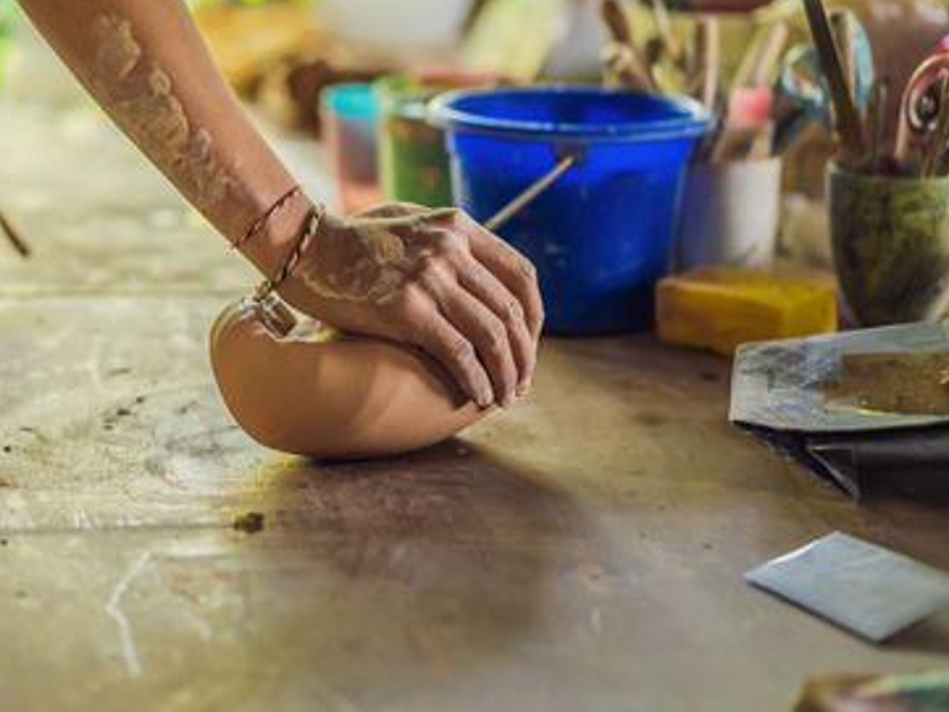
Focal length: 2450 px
- Does the blue plastic bucket stretch wider than 0.3 feet?
[a] Yes
[b] No
- [a] Yes
- Which is largest, the yellow sponge at 740,308 or the beaded bracelet at 293,256?
[a] the beaded bracelet
[b] the yellow sponge
- [b] the yellow sponge
- Could you estimate how far the beaded bracelet at 293,256 is from the camera?
[a] 5 feet
[b] 3 feet
[c] 8 feet
[d] 2 feet
- [a] 5 feet
